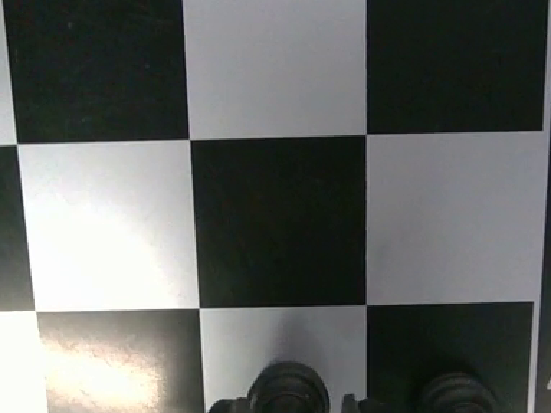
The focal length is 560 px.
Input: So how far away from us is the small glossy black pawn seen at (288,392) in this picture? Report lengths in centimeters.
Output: 10.0
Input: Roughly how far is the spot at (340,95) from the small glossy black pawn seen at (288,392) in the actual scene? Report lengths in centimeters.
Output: 5.4
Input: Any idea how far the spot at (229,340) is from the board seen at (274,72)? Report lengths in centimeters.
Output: 5.0
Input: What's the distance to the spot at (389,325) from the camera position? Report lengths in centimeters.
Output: 10.5
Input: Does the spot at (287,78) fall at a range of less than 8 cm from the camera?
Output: No
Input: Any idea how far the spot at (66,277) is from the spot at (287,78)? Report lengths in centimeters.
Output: 5.5
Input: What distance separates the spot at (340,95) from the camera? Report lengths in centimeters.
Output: 10.0
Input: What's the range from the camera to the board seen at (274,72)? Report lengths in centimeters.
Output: 10.0
